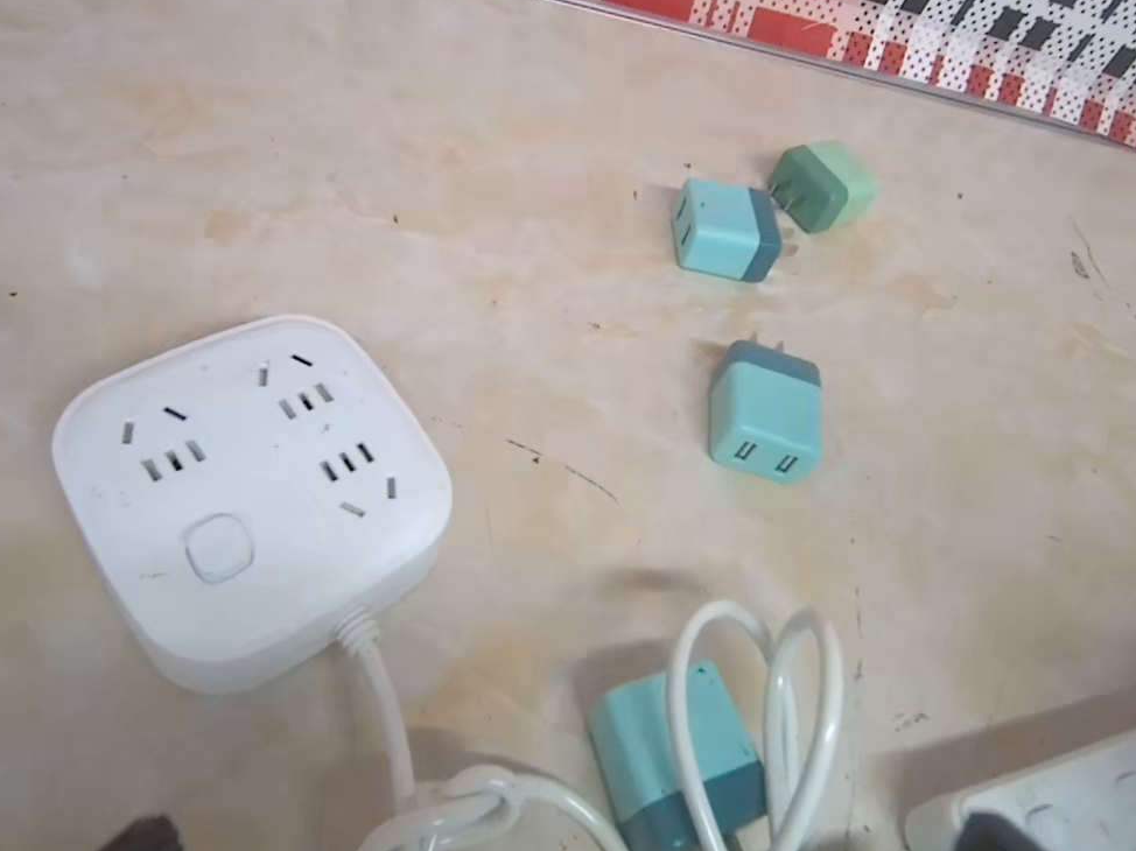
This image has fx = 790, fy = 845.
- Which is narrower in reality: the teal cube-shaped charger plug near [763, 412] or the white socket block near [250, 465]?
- the teal cube-shaped charger plug
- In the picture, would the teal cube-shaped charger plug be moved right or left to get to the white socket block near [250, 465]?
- left
